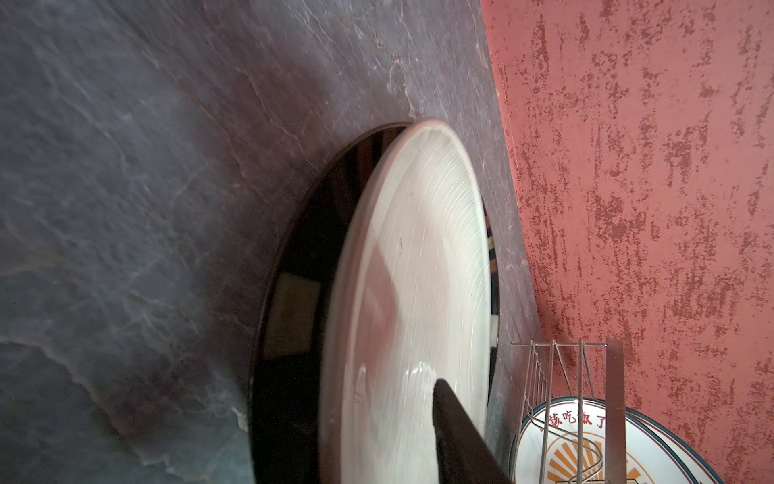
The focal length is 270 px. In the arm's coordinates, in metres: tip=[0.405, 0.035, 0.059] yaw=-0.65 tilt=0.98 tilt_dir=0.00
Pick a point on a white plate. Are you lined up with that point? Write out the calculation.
White plate: pixel (439, 345)
Where the gripper would land if it went straight down: (301, 364)
Offset right in the image ≈ 0.085 m
Offset up in the image ≈ -0.007 m (measured parallel to the ground, though from here the point appears above the landing spot)
Image right, in the arm's axes = (cos(yaw), sin(yaw)) = (cos(-0.65), sin(-0.65)) = (0.796, -0.605)
Image up, in the arm's axes = (-sin(yaw), cos(yaw)) = (0.605, 0.796)
Move = offset right × image right + offset up × image up = 0.085 × (0.796, -0.605) + (-0.007) × (0.605, 0.796) = (0.063, -0.057) m
Goal = tip + move = (0.405, 0.035) + (0.063, -0.057) = (0.468, -0.022) m
Distance to move = √(0.063² + (-0.057)²) = 0.085 m
Lined up (within 0.02 m)? 0.085 ≥ 0.02, so no
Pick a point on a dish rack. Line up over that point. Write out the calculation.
Dish rack: pixel (614, 434)
Where the gripper would land if it went straight down: (301, 364)
Offset right in the image ≈ 0.243 m
Offset up in the image ≈ -0.099 m
Image right, in the arm's axes = (cos(yaw), sin(yaw)) = (cos(-0.65), sin(-0.65)) = (0.796, -0.605)
Image up, in the arm's axes = (-sin(yaw), cos(yaw)) = (0.605, 0.796)
Move = offset right × image right + offset up × image up = 0.243 × (0.796, -0.605) + (-0.099) × (0.605, 0.796) = (0.134, -0.226) m
Goal = tip + move = (0.405, 0.035) + (0.134, -0.226) = (0.539, -0.191) m
Distance to move = √(0.134² + (-0.226)²) = 0.263 m
Lined up before the move (within 0.02 m)? 0.263 ≥ 0.02, so no
